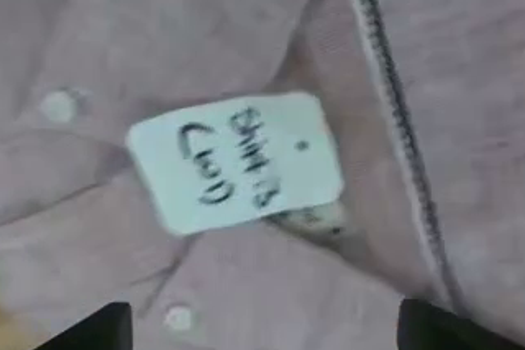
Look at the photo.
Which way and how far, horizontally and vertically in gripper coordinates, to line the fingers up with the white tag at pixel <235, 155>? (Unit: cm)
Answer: left by 0.5 centimetres, up by 2.7 centimetres
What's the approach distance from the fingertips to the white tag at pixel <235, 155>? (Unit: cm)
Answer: 3.3 centimetres
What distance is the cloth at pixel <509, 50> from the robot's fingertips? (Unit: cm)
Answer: 7.9 centimetres
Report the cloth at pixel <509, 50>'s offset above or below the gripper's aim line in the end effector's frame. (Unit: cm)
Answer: up by 5.2 centimetres
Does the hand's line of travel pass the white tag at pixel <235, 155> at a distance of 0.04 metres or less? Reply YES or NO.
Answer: YES
